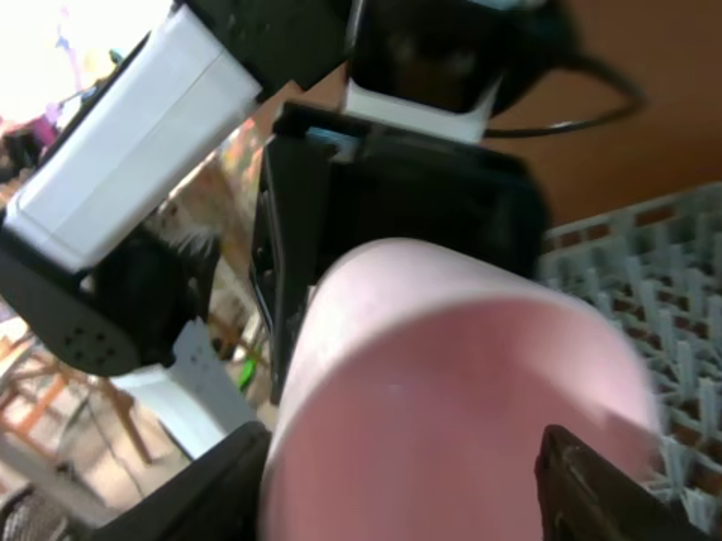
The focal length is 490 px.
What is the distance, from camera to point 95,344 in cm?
33.5

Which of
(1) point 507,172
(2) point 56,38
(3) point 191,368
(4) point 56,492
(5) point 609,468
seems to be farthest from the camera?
(2) point 56,38

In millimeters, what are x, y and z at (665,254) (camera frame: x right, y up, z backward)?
(430, 22, -651)

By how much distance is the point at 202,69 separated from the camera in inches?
9.36

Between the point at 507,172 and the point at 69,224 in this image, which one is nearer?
the point at 507,172

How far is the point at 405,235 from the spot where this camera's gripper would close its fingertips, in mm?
108

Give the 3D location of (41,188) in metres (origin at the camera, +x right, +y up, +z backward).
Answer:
(-0.179, 0.046, -0.288)

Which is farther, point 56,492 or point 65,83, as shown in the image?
point 65,83

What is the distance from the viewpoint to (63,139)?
280 millimetres

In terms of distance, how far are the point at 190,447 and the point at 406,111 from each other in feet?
1.16

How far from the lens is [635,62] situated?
665 mm

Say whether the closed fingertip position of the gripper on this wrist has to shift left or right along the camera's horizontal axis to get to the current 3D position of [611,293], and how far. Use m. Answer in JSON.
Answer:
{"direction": "right", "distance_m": 0.346}

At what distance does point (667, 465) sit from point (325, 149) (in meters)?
0.50

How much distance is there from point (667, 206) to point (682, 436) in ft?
1.12

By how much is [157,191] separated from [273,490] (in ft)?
0.76

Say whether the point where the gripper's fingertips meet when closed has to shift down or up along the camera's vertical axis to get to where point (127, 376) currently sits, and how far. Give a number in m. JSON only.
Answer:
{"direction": "down", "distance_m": 0.044}

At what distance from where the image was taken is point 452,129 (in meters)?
0.19

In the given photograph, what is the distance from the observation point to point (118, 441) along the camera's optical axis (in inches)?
89.96

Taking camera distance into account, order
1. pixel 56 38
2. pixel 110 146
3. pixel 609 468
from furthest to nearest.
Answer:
1. pixel 56 38
2. pixel 110 146
3. pixel 609 468

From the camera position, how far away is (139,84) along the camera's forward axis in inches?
9.70

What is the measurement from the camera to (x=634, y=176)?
74.3cm

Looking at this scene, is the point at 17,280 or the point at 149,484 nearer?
the point at 17,280

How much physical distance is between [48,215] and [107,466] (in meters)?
2.26

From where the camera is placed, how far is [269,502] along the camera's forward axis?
88mm

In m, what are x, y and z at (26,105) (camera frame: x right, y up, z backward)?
(-1.612, 0.799, -2.486)

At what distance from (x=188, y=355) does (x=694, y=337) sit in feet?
1.85

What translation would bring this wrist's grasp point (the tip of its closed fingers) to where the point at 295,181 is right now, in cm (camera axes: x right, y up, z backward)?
(-3.1, 6.7, -8.7)
